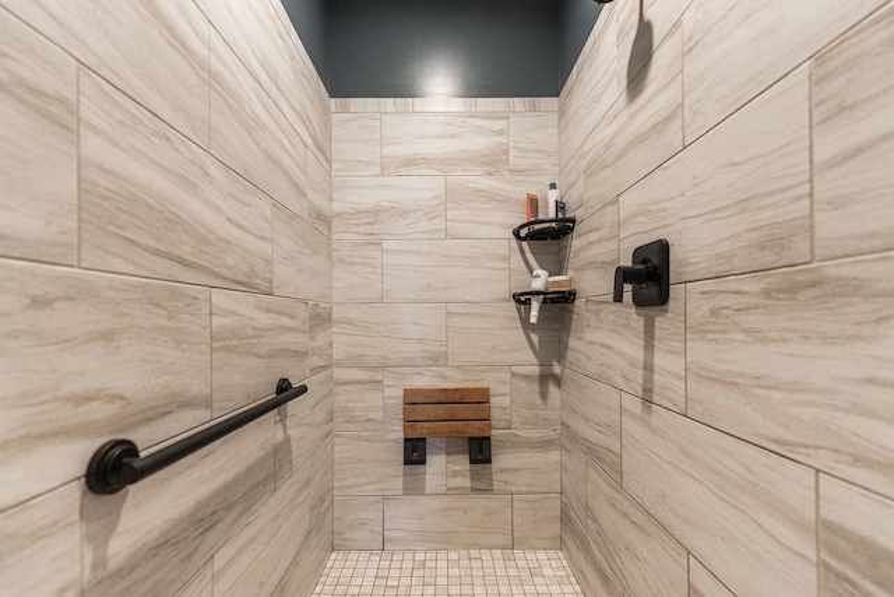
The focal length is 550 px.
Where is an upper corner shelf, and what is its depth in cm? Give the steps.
Location: (545, 229)
Edges: (513, 234), (573, 225)
Span in the image = sqrt((573 - 513)**2 + (234 - 225)**2) = 61 px
Real span ~ 26.7 cm
Distance = focal length * real span / span in the image = 550 * 26.7 / 61 = 240.7 cm
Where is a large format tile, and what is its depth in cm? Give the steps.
Location: (164, 200)
Edges: (80, 111), (267, 290)
Span in the image = sqrt((267 - 80)**2 + (290 - 111)**2) = 259 px
Real span ~ 56.8 cm
Distance = focal length * real span / span in the image = 550 * 56.8 / 259 = 120.6 cm
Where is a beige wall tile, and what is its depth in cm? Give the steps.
Location: (732, 192)
Edges: (623, 262), (808, 122)
Span in the image = sqrt((808 - 623)**2 + (262 - 122)**2) = 232 px
Real span ~ 50.4 cm
Distance = focal length * real span / span in the image = 550 * 50.4 / 232 = 119.5 cm
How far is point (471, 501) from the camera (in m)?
2.572
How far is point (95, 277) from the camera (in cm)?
104.6
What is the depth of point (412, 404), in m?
2.502
